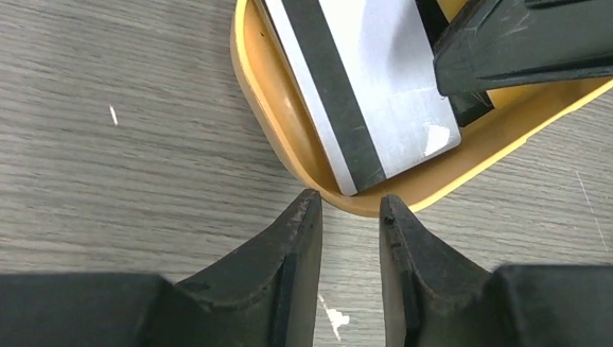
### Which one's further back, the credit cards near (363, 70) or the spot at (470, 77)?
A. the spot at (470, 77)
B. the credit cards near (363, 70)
B

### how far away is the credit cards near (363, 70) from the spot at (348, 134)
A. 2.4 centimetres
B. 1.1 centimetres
A

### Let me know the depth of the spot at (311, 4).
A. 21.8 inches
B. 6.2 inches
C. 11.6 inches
B

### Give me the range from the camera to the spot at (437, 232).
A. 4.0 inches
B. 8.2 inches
B

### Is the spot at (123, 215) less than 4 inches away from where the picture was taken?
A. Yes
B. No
B

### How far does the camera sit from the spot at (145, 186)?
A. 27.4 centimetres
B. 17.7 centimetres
B

